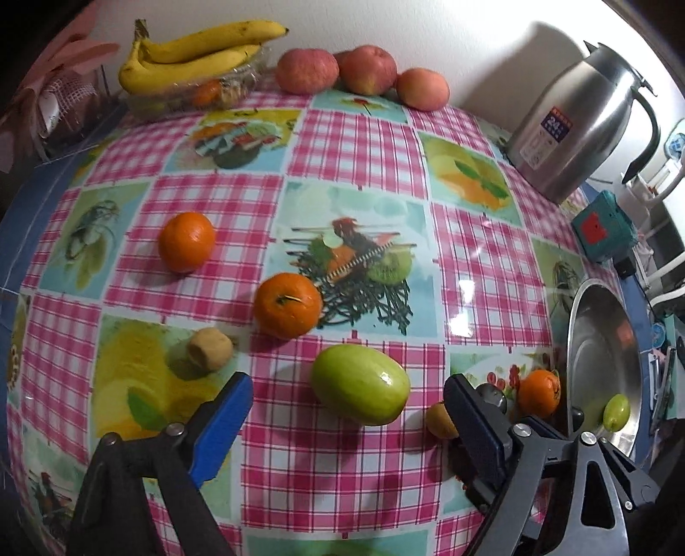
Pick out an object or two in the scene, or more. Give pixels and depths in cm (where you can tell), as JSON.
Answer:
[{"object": "green fruit", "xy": [359, 390], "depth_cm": 11.4}, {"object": "steel thermos jug", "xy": [573, 128]}, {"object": "small brown fruit", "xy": [210, 350], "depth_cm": 12.1}]

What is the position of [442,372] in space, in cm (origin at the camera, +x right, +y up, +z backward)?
(6.2, -4.7, -16.0)

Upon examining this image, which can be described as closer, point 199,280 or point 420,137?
point 199,280

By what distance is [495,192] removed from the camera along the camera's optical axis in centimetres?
23.8

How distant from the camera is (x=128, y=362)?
124 mm

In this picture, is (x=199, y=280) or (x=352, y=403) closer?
(x=352, y=403)

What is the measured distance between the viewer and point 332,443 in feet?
0.440

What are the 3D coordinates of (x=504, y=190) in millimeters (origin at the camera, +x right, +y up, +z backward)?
(181, 127, -244)

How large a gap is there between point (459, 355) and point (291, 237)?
14.1 cm

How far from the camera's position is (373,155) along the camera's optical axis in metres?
0.218

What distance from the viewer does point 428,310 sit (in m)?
0.174

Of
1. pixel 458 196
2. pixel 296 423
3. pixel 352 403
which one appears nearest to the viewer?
pixel 352 403

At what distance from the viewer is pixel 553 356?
18.2cm

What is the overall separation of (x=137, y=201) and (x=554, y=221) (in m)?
0.465

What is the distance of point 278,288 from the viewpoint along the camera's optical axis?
0.131 meters

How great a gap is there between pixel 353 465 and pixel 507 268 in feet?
0.658

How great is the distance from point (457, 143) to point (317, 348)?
292 millimetres

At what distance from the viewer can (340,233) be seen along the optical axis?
0.183 meters
